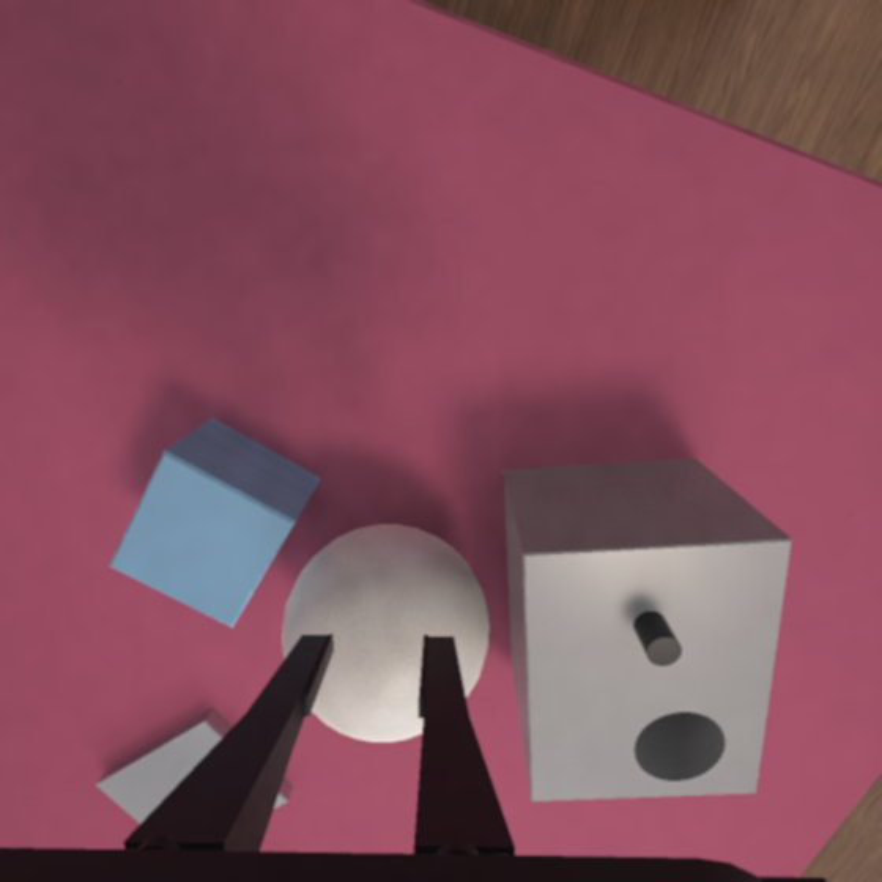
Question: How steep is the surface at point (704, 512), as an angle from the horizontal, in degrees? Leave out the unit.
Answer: 90

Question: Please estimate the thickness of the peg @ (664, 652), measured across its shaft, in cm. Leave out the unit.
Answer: 0.9

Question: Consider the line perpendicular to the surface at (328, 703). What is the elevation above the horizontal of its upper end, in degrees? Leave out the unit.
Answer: 66

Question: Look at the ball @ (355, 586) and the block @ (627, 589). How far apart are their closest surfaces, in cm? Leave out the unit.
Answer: 0.9

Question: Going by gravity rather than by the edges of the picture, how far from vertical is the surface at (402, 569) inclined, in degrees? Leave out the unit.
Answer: 24

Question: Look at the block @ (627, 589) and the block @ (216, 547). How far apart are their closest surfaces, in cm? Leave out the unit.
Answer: 6.6

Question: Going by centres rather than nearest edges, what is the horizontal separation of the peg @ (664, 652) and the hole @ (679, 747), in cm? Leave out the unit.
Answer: 4.5

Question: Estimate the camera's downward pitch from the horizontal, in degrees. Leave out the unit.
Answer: 71

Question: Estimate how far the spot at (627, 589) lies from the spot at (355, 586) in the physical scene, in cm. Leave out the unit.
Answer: 7.4

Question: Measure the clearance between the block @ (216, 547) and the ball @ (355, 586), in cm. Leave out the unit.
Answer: 1.0

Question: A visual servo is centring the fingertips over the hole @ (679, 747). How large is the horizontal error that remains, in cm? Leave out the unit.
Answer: 9.9

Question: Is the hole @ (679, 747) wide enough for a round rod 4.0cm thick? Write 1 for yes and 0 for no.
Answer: 0

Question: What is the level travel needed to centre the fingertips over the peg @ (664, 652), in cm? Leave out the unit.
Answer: 7.1

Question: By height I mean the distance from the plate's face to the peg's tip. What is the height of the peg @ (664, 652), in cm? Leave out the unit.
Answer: 1.1

